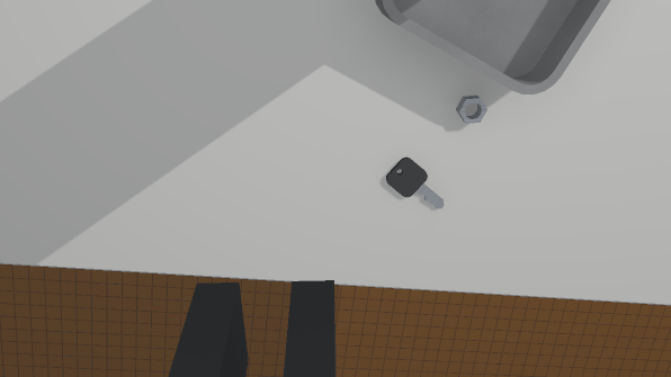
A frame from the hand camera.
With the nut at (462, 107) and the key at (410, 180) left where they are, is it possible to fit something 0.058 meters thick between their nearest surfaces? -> No.
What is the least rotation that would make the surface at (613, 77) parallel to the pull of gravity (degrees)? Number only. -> 90
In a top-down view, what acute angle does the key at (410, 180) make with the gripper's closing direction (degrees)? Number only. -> 42
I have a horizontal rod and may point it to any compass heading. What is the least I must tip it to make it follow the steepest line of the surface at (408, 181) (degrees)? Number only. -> 0
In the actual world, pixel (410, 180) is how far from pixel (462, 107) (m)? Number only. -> 0.059
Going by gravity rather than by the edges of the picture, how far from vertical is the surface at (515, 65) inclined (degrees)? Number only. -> 90
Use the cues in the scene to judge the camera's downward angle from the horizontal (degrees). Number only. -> 68
